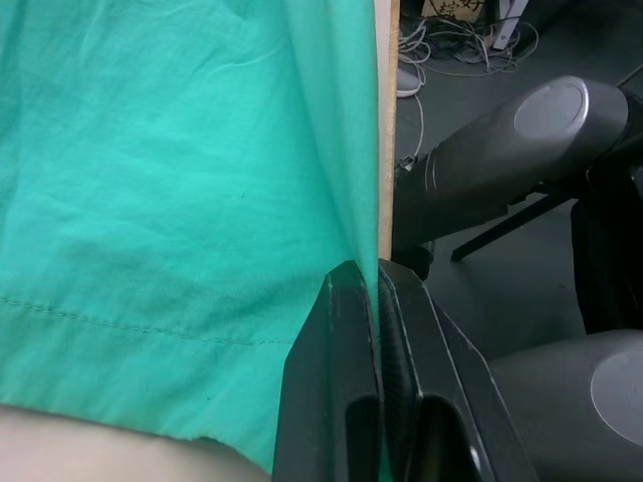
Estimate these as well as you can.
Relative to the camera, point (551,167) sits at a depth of 316 mm.
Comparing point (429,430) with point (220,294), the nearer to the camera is point (429,430).
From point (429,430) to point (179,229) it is 80 mm.
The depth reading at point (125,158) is 119 mm.
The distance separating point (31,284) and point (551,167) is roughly 346 mm.
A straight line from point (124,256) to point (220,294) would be 27 mm long.
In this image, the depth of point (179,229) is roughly 108 mm.
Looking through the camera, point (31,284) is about 97 mm away.
